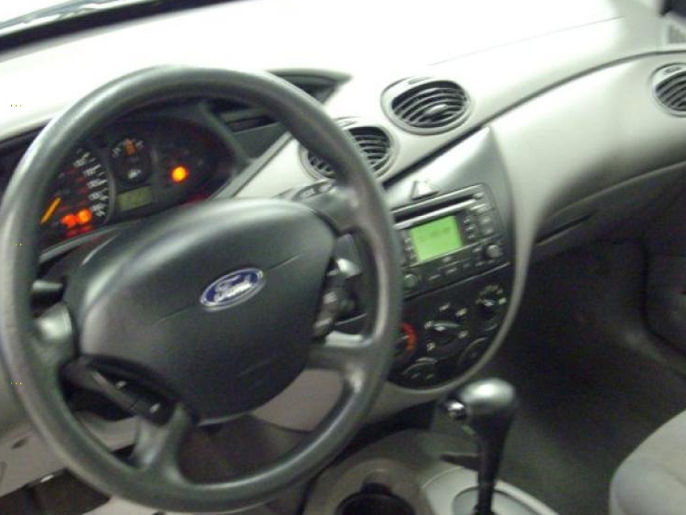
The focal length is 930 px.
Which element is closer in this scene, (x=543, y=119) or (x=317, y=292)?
(x=317, y=292)

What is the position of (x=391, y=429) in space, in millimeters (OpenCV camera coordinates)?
(83, 296, 1597)

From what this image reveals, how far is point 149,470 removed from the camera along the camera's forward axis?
88 cm

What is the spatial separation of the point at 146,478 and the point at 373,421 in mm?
692

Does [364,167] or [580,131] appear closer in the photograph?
[364,167]

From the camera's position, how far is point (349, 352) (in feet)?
3.37

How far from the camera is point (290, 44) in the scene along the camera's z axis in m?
1.32

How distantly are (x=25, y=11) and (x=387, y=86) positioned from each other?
1.74 feet

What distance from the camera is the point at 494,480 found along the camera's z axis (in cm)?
135

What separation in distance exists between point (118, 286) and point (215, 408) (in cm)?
17

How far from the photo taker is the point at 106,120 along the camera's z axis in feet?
2.71

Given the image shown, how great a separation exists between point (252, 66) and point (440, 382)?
55 cm

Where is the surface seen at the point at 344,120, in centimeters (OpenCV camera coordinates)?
(0, -19, 132)

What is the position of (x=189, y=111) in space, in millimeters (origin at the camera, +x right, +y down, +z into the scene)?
(-192, -182, 1154)

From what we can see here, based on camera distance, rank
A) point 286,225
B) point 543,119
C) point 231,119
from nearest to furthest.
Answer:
point 286,225, point 231,119, point 543,119

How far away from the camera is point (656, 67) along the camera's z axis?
1.67 meters

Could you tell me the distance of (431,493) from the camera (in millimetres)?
1432

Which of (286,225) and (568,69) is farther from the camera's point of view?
(568,69)

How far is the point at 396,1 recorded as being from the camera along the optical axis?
62.2 inches

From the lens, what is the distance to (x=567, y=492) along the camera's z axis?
1.86 metres

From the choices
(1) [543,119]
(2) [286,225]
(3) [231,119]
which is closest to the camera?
(2) [286,225]

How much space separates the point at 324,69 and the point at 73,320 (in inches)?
24.4

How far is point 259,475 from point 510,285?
0.61 m
